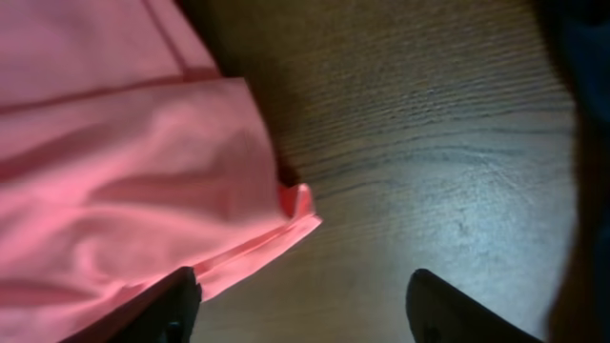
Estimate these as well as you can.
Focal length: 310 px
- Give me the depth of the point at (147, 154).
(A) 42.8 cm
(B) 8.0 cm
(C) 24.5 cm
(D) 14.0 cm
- (D)
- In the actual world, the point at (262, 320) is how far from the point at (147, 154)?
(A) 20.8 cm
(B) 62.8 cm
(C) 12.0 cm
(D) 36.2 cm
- (C)
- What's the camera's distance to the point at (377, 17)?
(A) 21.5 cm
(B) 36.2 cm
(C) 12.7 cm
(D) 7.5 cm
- (C)
